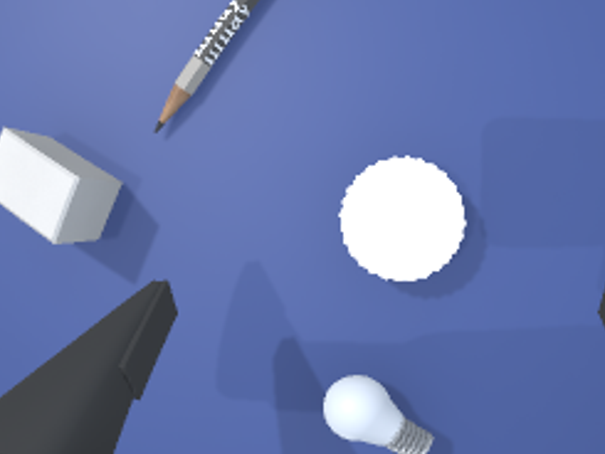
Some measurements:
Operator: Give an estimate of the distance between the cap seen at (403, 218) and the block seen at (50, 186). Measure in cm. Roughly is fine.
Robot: 11
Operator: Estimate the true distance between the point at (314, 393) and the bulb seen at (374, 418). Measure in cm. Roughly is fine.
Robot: 3
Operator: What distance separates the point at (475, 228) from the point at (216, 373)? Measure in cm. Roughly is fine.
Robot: 10
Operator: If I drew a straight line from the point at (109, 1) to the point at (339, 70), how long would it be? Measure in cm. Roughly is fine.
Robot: 9
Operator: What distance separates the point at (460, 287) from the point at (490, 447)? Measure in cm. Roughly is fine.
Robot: 6
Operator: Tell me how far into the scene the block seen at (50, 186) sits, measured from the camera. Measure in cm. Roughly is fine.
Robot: 15
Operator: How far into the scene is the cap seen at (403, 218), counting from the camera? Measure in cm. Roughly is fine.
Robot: 15
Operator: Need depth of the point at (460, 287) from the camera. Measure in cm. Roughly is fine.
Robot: 16
